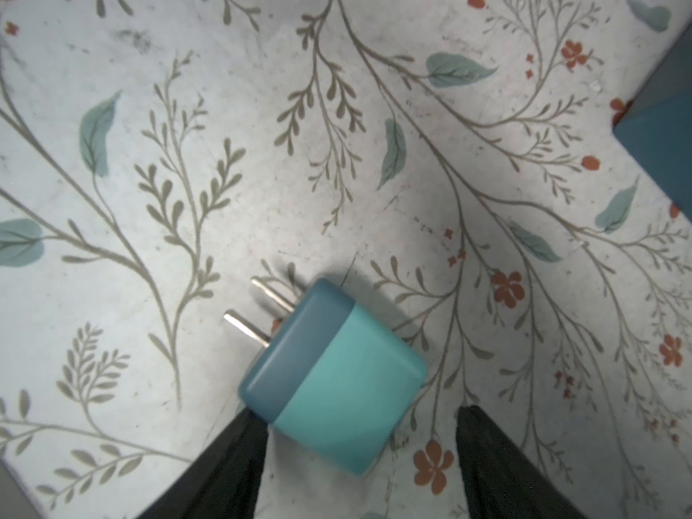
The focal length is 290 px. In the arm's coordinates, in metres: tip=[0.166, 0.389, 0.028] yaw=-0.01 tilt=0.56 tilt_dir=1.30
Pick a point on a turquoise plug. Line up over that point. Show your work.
Turquoise plug: pixel (336, 377)
Going straight down, the gripper lands at: (369, 421)
Error right in the image ~ -0.011 m
Error up in the image ~ 0.017 m
Image right, in the arm's axes = (cos(yaw), sin(yaw)) = (cos(-0.01), sin(-0.01)) = (1.000, -0.010)
Image up, in the arm's axes = (-sin(yaw), cos(yaw)) = (0.010, 1.000)
Move = error right * image right + error up * image up = -0.011 * (1.000, -0.010) + 0.017 * (0.010, 1.000) = (-0.011, 0.017) m
Target = tip + move = (0.166, 0.389) + (-0.011, 0.017) = (0.155, 0.406) m
Distance to move = sqrt((-0.011)**2 + 0.017**2) = 0.02025 m
Already lined up (within 0.02 m)? 0.02025 >= 0.02, so no
